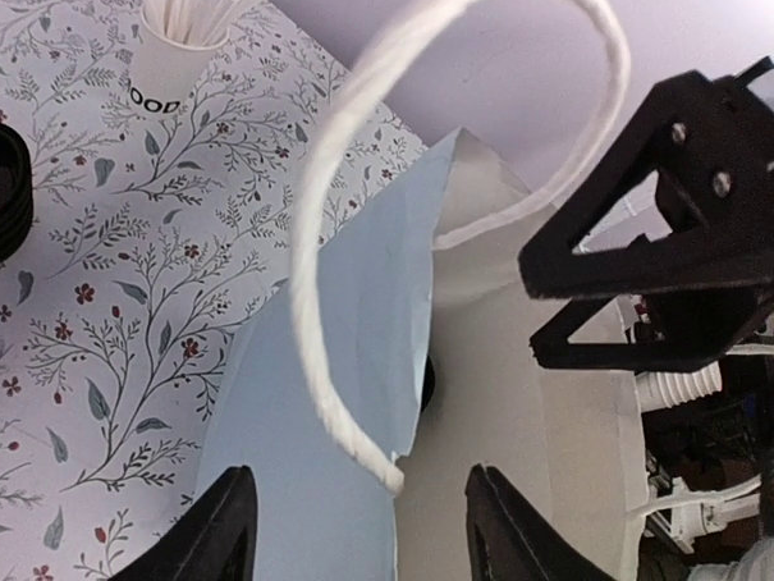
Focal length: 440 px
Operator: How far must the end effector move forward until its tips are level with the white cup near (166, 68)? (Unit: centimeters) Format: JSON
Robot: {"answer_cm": 31.8}
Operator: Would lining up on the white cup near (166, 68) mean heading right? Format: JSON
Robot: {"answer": false}
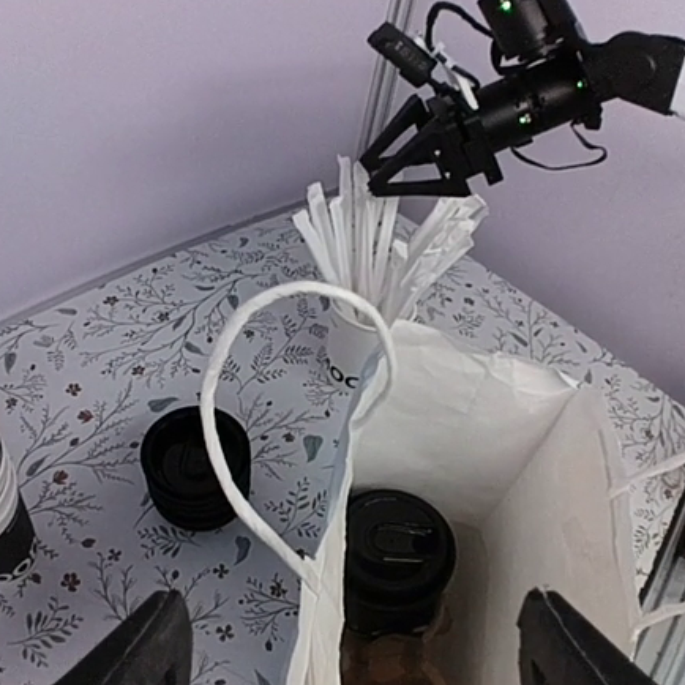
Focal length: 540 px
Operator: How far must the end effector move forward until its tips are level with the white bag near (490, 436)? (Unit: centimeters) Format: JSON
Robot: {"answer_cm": 19.9}
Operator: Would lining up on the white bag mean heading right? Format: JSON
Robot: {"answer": true}
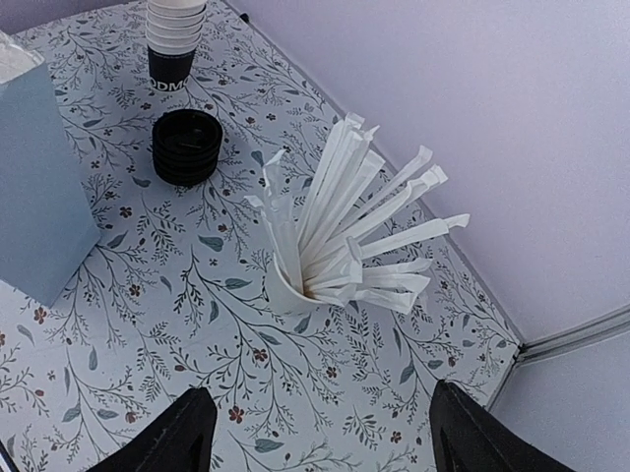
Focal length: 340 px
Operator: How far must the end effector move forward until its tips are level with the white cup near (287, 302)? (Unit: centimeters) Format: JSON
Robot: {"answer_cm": 20.6}
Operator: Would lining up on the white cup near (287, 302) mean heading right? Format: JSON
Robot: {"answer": false}
